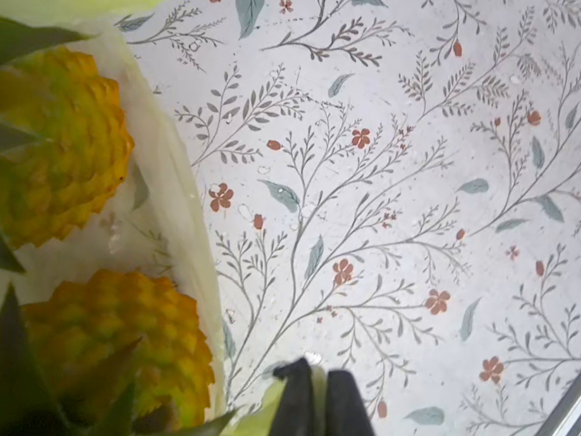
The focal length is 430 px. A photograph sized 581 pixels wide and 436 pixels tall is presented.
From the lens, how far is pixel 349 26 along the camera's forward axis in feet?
0.943

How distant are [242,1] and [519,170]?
236 mm

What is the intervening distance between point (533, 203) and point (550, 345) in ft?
0.328

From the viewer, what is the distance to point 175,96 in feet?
0.911

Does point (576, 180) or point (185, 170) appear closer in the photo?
point (185, 170)

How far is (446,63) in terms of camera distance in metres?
0.298

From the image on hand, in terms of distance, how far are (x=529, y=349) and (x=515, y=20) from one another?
0.776 ft

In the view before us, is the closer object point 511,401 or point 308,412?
point 308,412

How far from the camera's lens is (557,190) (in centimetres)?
31.4

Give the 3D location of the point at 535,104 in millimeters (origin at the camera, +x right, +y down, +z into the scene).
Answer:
(192, -83, 308)

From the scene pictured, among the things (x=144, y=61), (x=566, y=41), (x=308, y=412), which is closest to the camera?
(x=308, y=412)

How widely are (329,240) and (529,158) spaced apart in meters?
0.169

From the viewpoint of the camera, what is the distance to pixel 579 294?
320 mm

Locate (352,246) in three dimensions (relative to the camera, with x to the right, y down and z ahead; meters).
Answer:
(0.043, 0.017, 0.297)

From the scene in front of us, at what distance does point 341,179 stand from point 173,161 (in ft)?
0.365

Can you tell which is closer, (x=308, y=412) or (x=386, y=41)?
(x=308, y=412)

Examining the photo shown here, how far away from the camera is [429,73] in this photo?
297 mm

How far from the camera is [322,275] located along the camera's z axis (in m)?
0.295

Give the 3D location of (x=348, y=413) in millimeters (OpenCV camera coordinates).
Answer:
(11, 33, 83)

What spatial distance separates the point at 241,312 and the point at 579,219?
10.42 inches

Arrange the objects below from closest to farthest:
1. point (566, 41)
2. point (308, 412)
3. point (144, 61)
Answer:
1. point (308, 412)
2. point (144, 61)
3. point (566, 41)

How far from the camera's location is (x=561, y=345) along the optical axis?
32.0 centimetres

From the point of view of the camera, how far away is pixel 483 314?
31.2 cm
